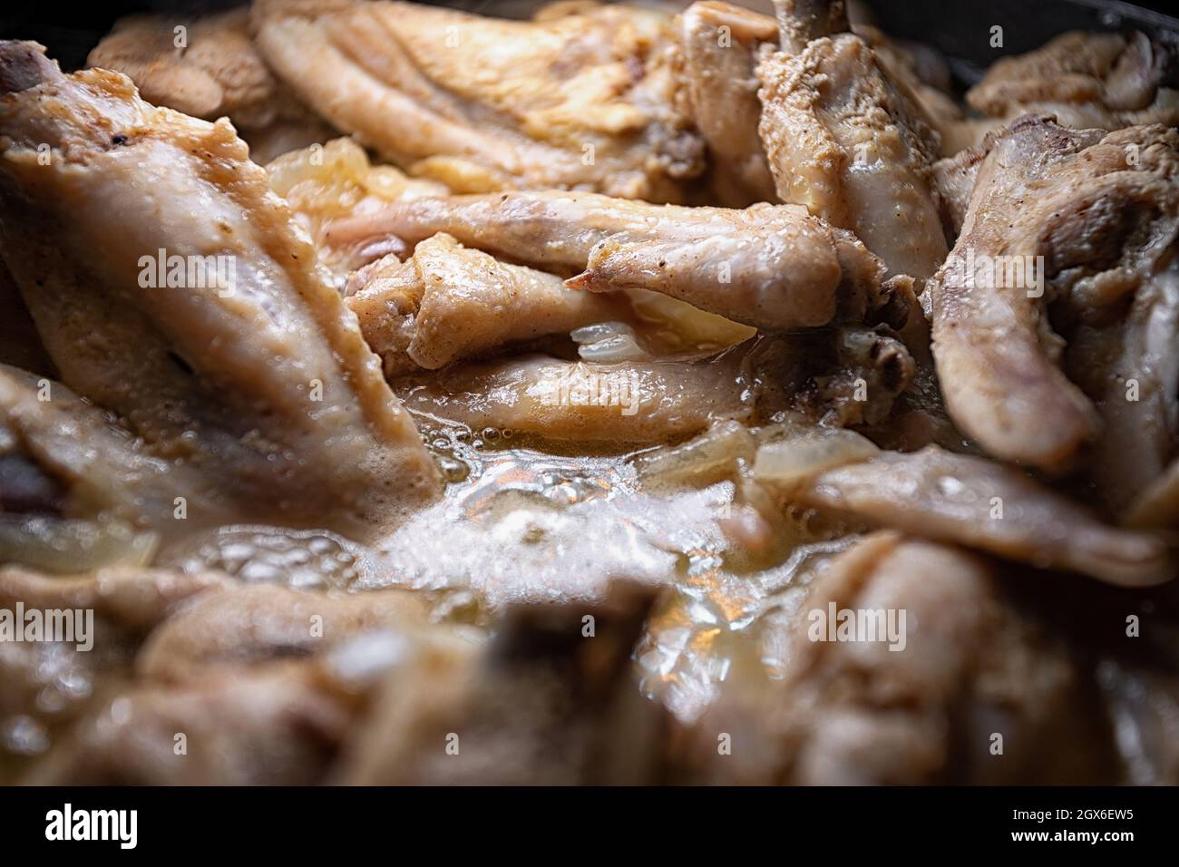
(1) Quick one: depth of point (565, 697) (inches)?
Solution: 7.9
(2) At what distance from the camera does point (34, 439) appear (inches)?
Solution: 9.3
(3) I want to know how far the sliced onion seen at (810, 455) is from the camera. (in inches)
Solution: 9.6
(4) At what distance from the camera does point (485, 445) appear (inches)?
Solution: 10.9
